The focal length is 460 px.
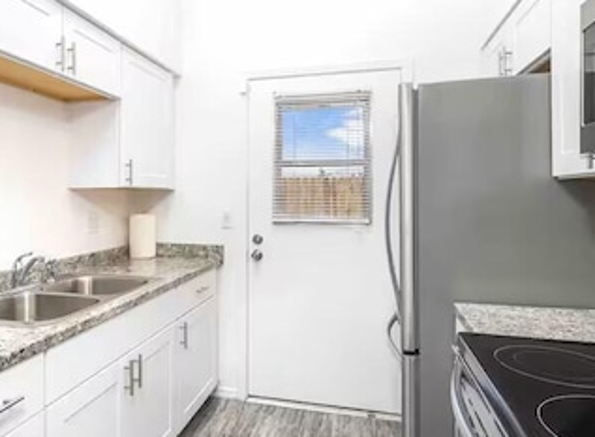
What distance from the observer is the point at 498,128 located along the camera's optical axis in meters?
1.82

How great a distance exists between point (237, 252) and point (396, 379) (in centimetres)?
123

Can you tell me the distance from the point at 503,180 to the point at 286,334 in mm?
1691

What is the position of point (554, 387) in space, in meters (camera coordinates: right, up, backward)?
(0.55, -0.36, -1.11)

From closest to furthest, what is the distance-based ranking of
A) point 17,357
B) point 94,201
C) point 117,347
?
point 17,357, point 117,347, point 94,201

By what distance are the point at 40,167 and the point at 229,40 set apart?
59.0 inches

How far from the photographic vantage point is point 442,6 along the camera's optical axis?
2.78 metres

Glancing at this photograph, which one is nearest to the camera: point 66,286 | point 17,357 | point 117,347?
point 17,357

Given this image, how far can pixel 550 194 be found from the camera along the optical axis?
5.87 feet

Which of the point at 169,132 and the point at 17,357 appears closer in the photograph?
the point at 17,357

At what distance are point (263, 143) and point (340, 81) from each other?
2.01 feet

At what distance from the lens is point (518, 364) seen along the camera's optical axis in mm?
1235

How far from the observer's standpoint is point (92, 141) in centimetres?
237

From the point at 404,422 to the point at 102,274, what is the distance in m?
1.60

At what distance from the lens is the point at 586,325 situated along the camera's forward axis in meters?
1.59

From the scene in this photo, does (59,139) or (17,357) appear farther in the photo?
(59,139)

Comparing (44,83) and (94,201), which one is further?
(94,201)

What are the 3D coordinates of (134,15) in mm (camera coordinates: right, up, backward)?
(-908, 1114, -2363)

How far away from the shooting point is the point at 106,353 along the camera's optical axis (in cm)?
166

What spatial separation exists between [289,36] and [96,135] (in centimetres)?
138

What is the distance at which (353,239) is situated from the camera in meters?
2.88

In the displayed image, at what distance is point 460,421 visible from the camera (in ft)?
3.87

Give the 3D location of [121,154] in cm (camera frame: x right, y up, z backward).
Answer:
(-98, 36, -240)
